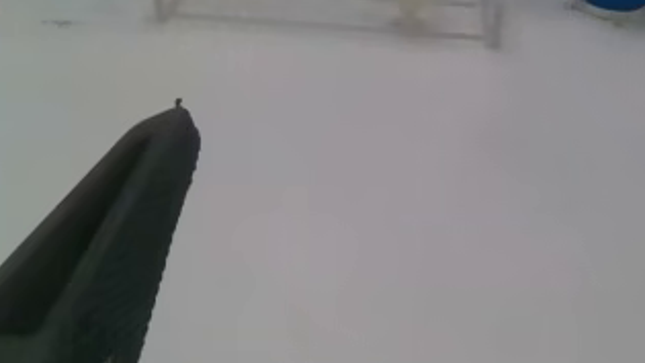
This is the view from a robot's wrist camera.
Seen from the camera, the point at column 502, row 124 lies at a depth of 379 mm.
The point at column 547, row 273 has a depth from the camera of 293 mm.
The point at column 195, row 357 sits 264 mm from the camera.
The distance of the point at column 590, row 99 from the point at column 502, row 124 is about 68 mm.
